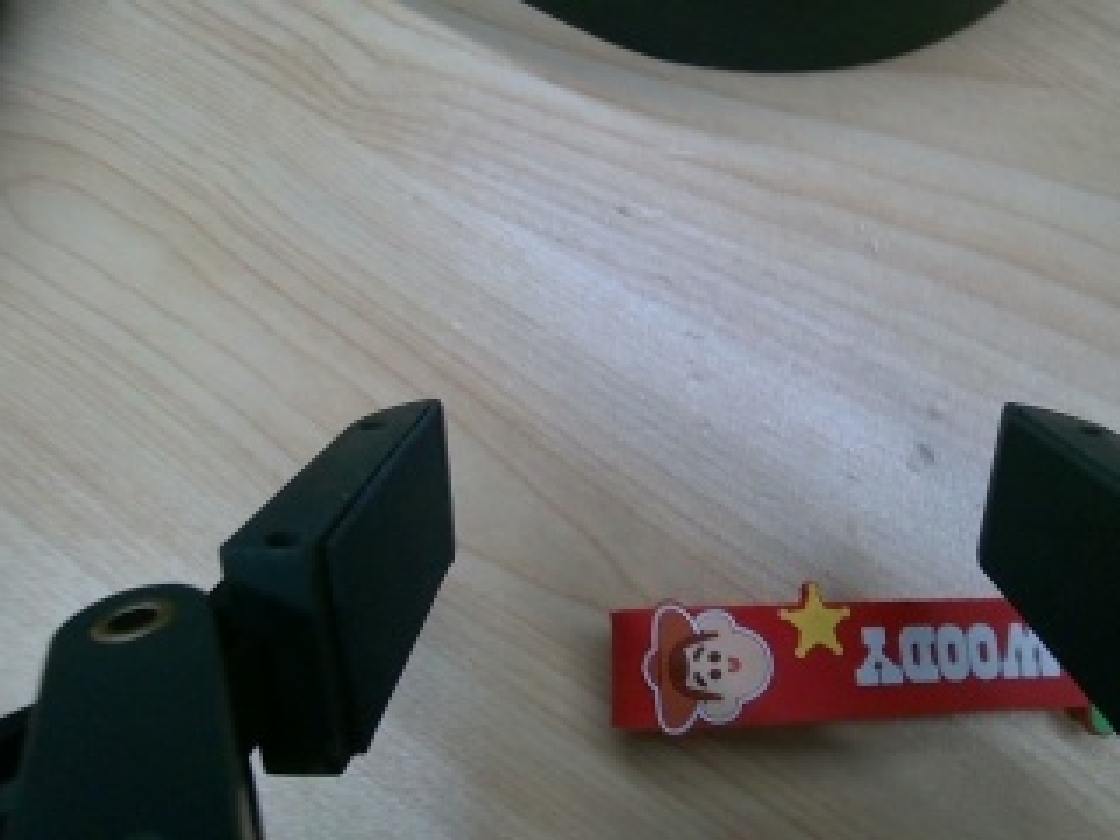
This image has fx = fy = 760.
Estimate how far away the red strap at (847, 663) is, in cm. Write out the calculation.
Real span ≈ 1.5 cm
Edges: (844, 605), (851, 720)
Span in the image = √((851 − 844)² + (720 − 605)²) = 115 px
Depth = focal length × real span / span in the image = 760 × 1.5 / 115 = 9.9 cm
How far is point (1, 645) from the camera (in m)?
0.119
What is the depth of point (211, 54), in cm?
15.9
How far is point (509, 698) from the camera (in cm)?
11.7
